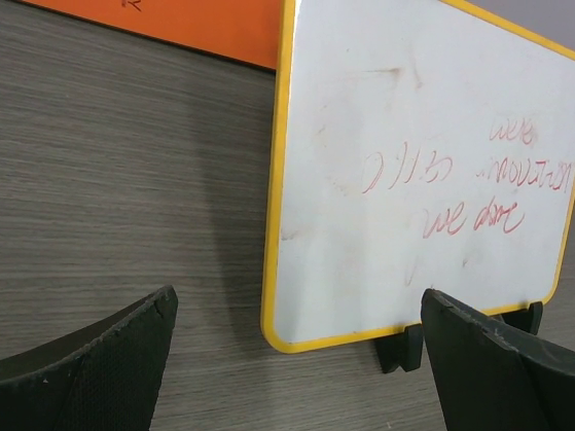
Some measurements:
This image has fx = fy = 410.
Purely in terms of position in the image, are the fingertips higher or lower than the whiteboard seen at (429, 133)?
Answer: lower
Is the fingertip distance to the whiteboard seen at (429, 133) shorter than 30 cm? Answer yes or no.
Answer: yes
